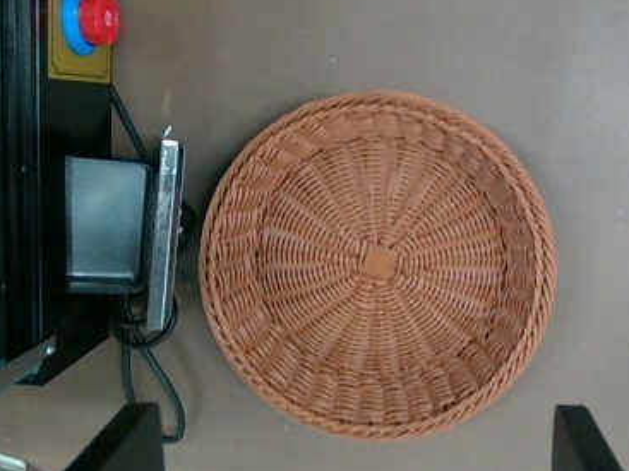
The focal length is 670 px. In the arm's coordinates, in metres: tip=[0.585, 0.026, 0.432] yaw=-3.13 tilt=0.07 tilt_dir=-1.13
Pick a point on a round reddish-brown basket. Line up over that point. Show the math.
Round reddish-brown basket: at (379, 264)
Spot straight below the gripper: (409, 210)
Gap right in the image ≈ -0.027 m
Gap up in the image ≈ -0.048 m
Image right, in the arm's axes = (cos(yaw), sin(yaw)) = (cos(-3.13), sin(-3.13)) = (-1.000, -0.012)
Image up, in the arm's axes = (-sin(yaw), cos(yaw)) = (0.012, -1.000)
Move = gap right · image right + gap up · image up = -0.027 · (-1.000, -0.012) + (-0.048) · (0.012, -1.000) = (0.026, 0.048) m
New position = tip + move = (0.585, 0.026) + (0.026, 0.048) = (0.611, 0.074) m
Length of the move = √(0.026² + 0.048²) = 0.055 m
Already lined up (within 0.02 m)? 0.055 ≥ 0.02, so no
